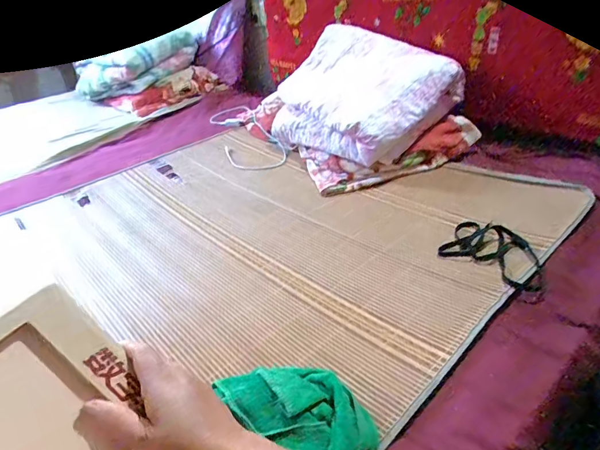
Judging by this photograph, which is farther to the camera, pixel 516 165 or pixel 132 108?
pixel 132 108

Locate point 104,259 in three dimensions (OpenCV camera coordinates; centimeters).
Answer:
(-38.1, 6.7, 79.5)

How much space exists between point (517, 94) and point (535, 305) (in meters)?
0.557

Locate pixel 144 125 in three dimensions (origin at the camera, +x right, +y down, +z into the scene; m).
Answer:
(-0.539, -0.346, 1.415)

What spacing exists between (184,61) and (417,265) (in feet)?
4.639

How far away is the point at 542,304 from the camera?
0.582 metres

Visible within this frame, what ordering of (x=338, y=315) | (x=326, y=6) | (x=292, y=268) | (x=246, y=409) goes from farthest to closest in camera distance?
(x=326, y=6) → (x=292, y=268) → (x=338, y=315) → (x=246, y=409)

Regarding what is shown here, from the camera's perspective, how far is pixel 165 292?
0.708m

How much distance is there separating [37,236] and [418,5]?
1.087 meters

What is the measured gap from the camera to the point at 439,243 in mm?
753

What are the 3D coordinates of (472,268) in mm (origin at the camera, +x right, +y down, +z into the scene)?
(278, 70, 654)

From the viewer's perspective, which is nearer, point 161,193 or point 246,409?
point 246,409

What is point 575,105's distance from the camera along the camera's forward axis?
70.3 centimetres

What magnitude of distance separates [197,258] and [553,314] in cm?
60.0

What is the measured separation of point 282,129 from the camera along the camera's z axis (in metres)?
1.156

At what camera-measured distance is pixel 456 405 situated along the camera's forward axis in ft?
1.578

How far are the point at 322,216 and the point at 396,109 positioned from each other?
32.2cm

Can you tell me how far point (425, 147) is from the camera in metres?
1.024

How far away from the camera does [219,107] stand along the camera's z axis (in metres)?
1.481

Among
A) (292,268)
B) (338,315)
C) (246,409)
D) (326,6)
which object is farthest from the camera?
(326,6)

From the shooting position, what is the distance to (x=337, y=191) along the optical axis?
0.964 meters

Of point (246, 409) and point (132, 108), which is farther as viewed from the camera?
point (132, 108)

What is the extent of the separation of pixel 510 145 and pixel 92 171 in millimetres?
1156
